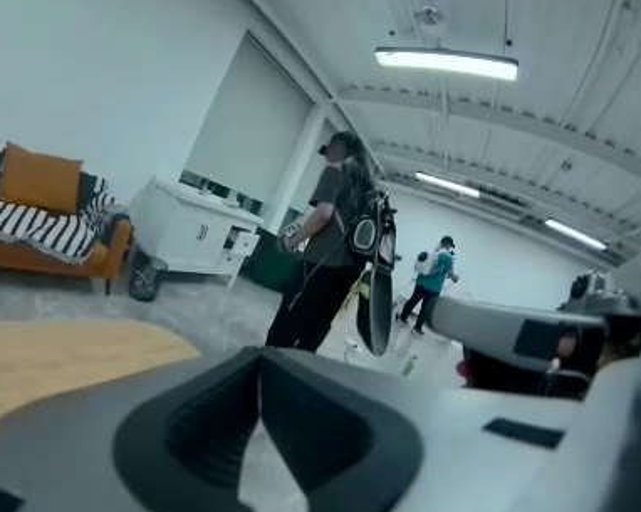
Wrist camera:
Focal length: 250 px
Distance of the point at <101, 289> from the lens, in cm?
126.0 centimeters

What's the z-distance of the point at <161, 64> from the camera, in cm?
134.8 centimeters

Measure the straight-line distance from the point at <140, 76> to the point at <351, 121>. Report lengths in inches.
123.7 inches

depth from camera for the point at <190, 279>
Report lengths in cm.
217.3 centimeters

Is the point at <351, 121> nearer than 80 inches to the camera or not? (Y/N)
N

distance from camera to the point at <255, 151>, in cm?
275.5 centimeters

